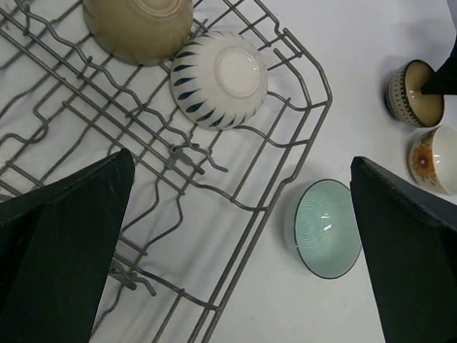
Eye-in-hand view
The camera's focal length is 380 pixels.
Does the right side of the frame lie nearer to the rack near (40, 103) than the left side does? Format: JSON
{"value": "no"}
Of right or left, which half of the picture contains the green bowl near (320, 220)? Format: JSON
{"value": "right"}
